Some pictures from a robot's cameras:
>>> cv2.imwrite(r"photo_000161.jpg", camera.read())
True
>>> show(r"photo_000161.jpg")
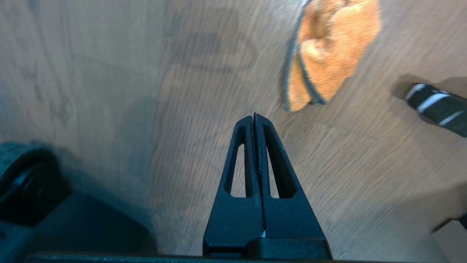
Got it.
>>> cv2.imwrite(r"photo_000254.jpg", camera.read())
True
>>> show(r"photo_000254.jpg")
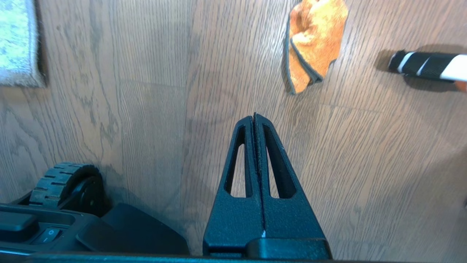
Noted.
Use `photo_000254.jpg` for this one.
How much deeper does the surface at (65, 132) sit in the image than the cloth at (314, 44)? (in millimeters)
135 millimeters.
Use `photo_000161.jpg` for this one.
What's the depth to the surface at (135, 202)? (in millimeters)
503 millimeters.
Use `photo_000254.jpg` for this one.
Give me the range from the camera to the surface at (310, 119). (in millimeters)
448 millimeters.
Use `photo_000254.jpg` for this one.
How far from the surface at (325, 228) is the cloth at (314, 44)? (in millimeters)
411 millimeters.
